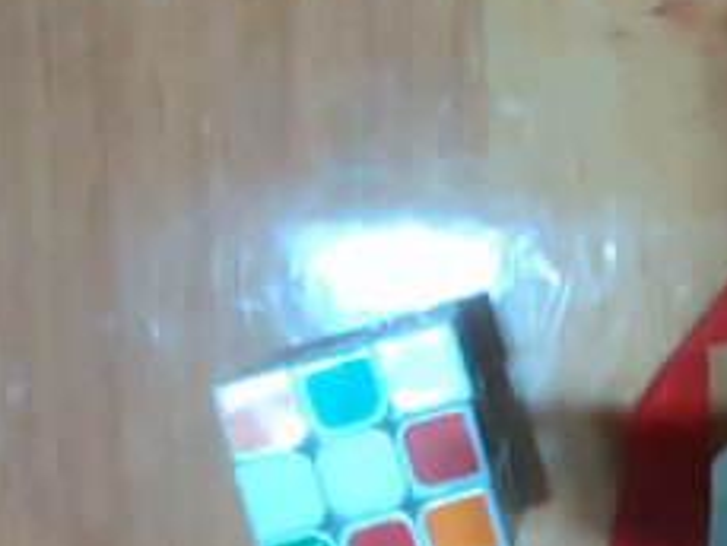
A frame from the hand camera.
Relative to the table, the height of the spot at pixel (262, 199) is 0 inches.
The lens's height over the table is 14 inches.
